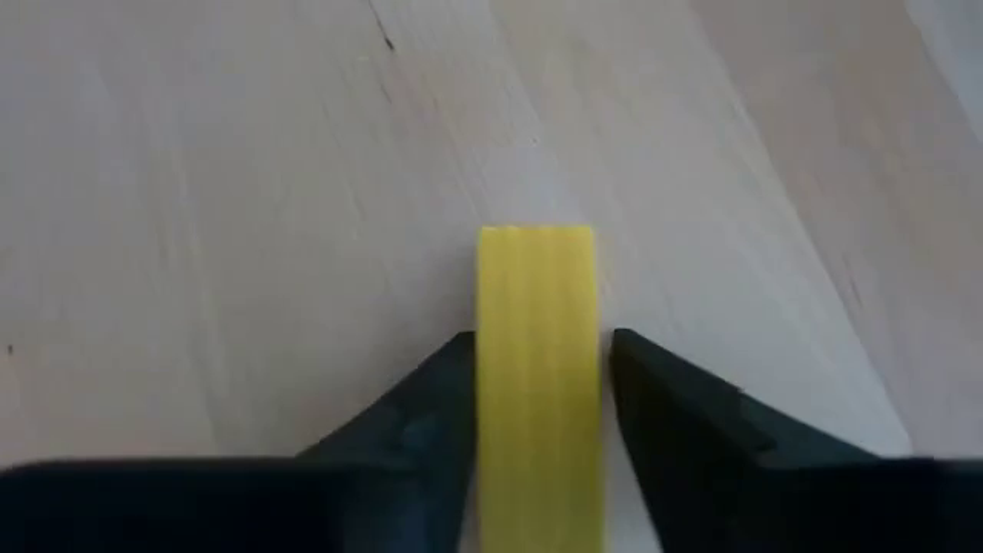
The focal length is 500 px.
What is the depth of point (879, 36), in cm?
11.7
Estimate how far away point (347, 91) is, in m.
0.11
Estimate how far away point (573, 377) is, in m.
0.09
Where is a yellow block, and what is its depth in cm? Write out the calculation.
Position in the image: (541, 492)
Edges: (478, 390), (599, 390)
Span in pixels = 599 - 478 = 121 px
True span ≈ 2.2 cm
Depth = focal length × true span / span in pixels = 500 × 2.2 / 121 = 9.1 cm
